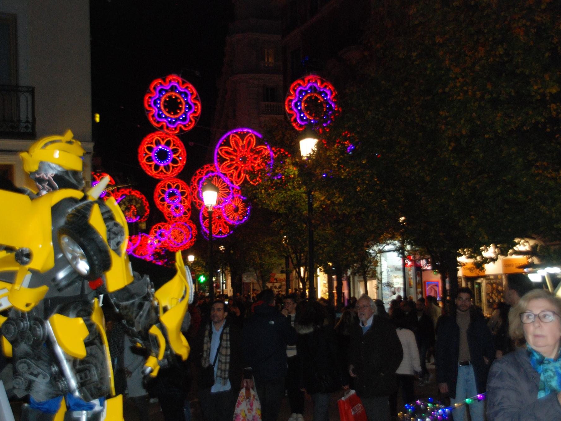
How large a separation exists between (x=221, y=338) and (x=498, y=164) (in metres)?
7.48

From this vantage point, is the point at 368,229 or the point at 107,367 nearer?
the point at 107,367

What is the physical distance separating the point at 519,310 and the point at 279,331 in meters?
5.34

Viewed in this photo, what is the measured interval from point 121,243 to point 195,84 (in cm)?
3821

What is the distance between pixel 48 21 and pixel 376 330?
9973 mm

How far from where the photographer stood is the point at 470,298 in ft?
28.9

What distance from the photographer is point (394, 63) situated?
17.3m

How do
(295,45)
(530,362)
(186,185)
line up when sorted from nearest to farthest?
(530,362)
(186,185)
(295,45)

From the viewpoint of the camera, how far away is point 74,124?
1486cm

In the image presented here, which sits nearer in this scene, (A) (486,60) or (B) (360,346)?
(B) (360,346)

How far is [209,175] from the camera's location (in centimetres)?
2244

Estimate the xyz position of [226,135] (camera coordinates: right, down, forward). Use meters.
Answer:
(-1.65, -2.30, 21.98)

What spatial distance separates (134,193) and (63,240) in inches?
910

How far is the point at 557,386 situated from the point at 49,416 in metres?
2.90

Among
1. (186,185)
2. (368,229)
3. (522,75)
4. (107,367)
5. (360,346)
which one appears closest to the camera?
(107,367)

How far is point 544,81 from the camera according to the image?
39.5ft

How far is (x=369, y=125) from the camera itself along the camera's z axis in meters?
17.9

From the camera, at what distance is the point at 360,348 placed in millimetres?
8351

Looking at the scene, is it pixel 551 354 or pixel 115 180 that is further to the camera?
pixel 115 180

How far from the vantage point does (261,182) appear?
22.8 m

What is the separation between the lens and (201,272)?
46032mm

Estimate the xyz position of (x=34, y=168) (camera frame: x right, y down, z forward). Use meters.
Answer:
(-1.53, -0.26, 4.48)

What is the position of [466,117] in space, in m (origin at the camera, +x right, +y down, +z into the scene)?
(3.47, -1.73, 13.36)
